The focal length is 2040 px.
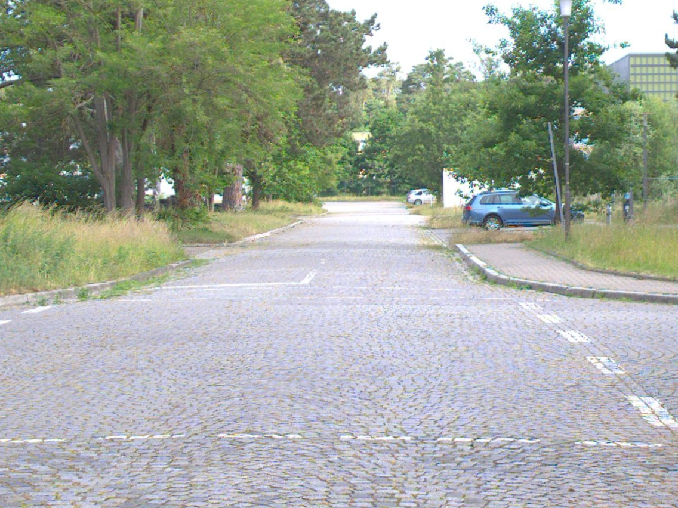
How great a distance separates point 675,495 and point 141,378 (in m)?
6.51

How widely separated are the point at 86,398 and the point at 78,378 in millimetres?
1618

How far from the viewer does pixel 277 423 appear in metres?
12.8

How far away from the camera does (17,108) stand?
67.5 metres

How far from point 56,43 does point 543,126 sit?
667 inches

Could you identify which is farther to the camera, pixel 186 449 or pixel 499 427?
pixel 499 427

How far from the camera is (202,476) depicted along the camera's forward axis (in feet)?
35.6

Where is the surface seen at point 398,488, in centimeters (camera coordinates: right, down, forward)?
(30, 117, 1034)

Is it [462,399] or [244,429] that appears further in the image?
[462,399]

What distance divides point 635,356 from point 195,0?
41645 mm

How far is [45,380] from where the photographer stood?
630 inches

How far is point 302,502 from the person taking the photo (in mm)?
9881

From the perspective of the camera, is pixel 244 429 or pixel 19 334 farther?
pixel 19 334

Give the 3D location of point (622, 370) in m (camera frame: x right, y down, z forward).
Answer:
(2.28, 0.93, 16.41)

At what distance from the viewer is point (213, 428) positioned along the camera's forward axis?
41.1 ft

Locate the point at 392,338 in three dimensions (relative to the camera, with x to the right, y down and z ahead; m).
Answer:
(0.51, 0.81, 19.75)

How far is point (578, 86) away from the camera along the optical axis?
2064 inches

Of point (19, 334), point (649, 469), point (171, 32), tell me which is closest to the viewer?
point (649, 469)

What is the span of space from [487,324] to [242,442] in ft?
33.5

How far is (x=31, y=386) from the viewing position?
15.5 meters

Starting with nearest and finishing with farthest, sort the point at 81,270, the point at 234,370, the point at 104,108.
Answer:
the point at 234,370
the point at 81,270
the point at 104,108

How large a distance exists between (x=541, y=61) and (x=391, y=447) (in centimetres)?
4270

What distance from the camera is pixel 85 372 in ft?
53.9
